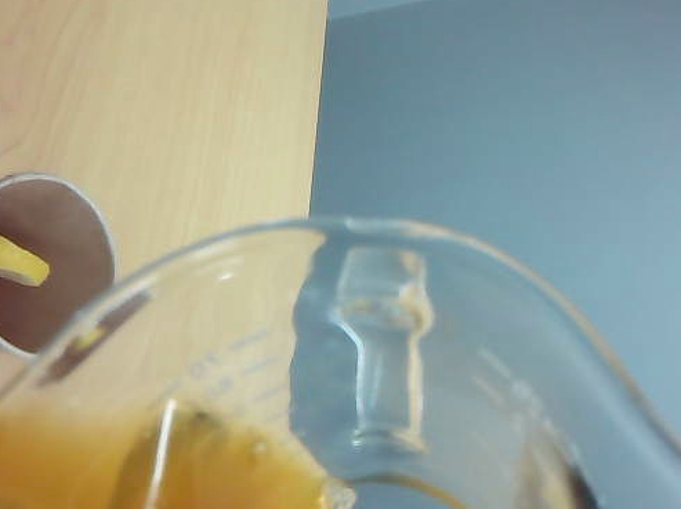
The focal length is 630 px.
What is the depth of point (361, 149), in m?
1.98
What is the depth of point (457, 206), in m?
1.77
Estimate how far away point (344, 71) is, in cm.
216.9
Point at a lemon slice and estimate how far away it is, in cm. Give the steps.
Position in the image: (4, 260)
Opposite edges: (1, 276), (17, 245)
Apparent size = sqrt((17 - 1)^2 + (276 - 245)^2) = 35 px
Real size: about 1.0 cm
Depth = focal length * real size / apparent size = 630 * 1.0 / 35 = 18.0 cm
